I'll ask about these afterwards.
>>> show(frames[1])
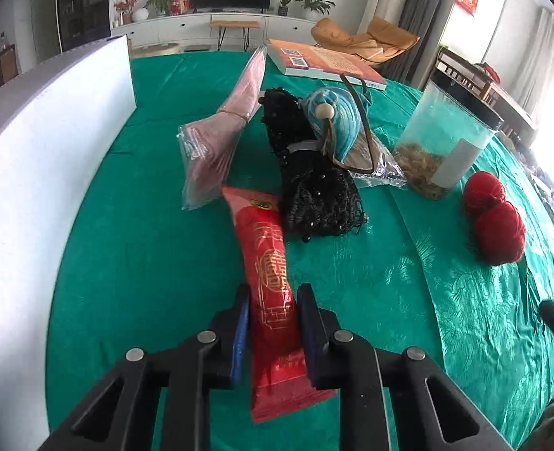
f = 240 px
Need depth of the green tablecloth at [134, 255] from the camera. 0.132 metres
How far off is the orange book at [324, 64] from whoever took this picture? 0.335 metres
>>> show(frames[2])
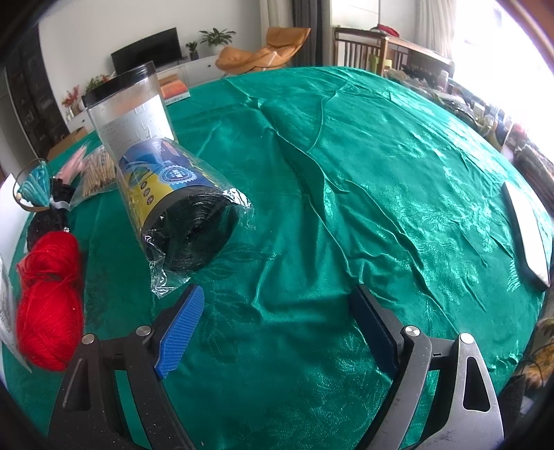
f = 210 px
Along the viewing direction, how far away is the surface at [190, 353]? 0.096 metres
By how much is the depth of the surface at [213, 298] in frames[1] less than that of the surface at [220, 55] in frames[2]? 1.366 metres
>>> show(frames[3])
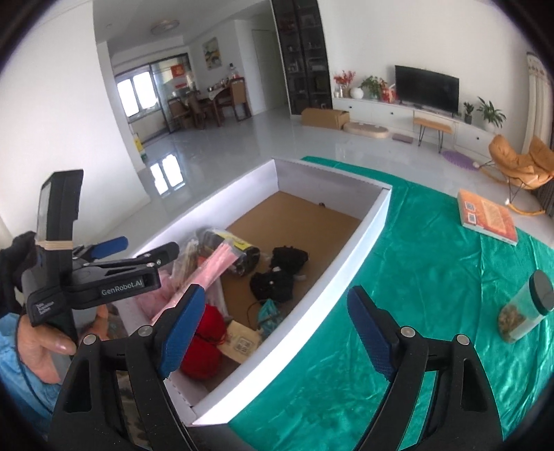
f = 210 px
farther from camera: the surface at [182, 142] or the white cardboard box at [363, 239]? The surface at [182, 142]
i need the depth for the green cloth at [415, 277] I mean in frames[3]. 0.303 metres
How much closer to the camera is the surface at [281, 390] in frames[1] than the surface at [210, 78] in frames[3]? 3.728 metres
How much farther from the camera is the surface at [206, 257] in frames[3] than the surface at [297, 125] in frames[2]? 0.152 metres
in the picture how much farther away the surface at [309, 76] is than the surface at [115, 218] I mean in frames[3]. 0.824 metres
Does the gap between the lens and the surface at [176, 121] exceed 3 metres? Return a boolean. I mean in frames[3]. True
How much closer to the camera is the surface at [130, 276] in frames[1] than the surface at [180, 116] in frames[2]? 0.164 metres
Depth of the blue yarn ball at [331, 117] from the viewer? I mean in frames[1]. 0.115 metres
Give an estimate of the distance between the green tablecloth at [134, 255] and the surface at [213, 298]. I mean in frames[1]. 0.059 metres
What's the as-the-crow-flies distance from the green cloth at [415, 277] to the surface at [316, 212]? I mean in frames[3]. 0.258 metres
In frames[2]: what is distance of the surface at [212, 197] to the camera 0.097 metres
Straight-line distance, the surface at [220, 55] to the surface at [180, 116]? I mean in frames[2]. 1.948 metres
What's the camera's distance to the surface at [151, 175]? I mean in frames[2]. 0.103 metres
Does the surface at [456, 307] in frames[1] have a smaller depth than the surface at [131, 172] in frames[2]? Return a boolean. False
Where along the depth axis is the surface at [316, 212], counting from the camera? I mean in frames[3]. 0.476 metres
